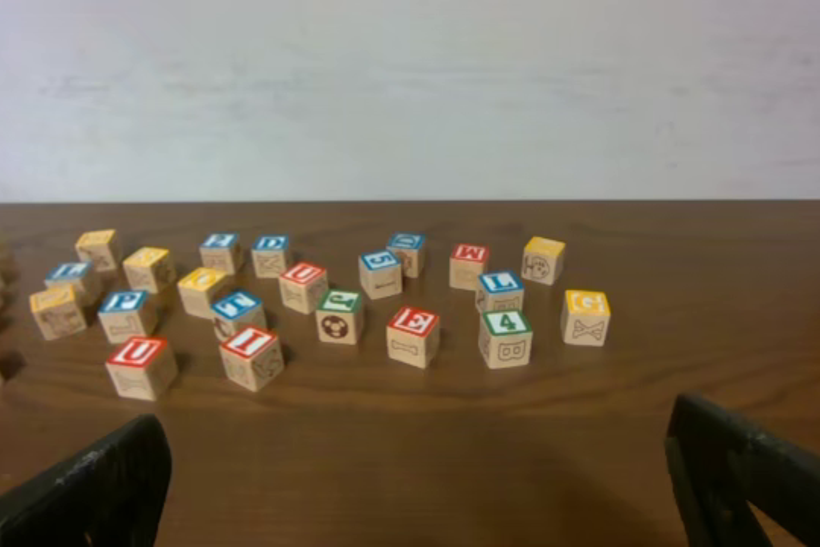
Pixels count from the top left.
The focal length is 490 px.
### Which side of the yellow-faced cube at (148, 266) do I put my fingers on to slide it farther from the gripper, left or right, in the camera view?
right

### Cropping away the upper part of the picture bit by bit, which of the yellow-faced cube at (148, 266) or the light-wood cube at (141, 365) is the last to remain?
the light-wood cube

### With 12 o'clock as straight ahead, which is closer to the direction of the yellow-faced cube at (148, 266) for a viewer at the camera looking where it looks: 3 o'clock or 9 o'clock?
9 o'clock

### After exchanging the two side halves of this picture, would the left half contain the light-wood cube at (141, 365)?
no

